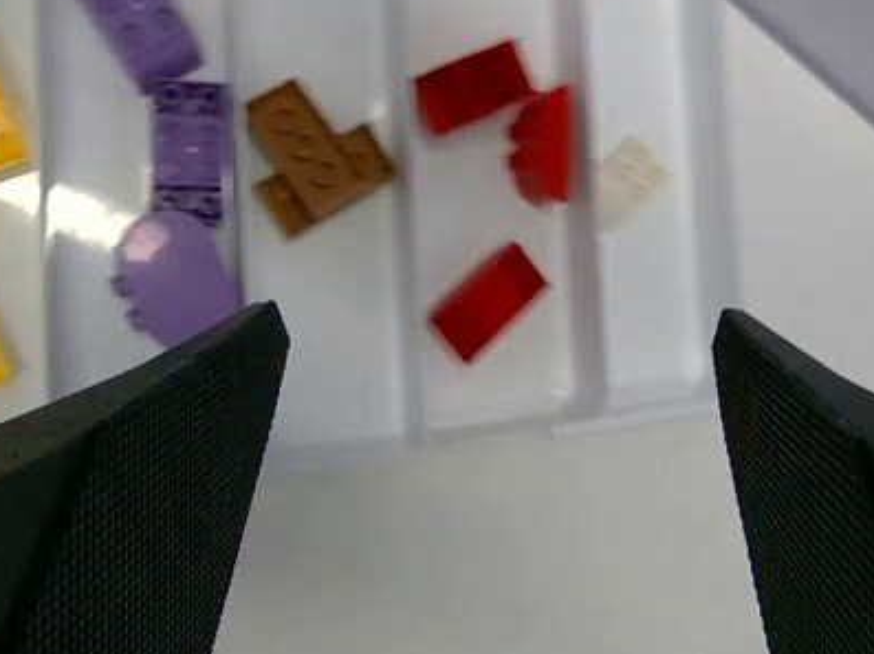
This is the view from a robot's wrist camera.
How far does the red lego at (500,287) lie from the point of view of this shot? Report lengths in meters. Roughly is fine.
0.45 meters
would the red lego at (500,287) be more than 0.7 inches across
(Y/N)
Y
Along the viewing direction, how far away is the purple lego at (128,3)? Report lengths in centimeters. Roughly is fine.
38 centimeters
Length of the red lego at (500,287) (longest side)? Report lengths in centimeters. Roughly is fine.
6 centimeters
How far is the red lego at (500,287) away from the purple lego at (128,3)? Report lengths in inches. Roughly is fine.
9 inches
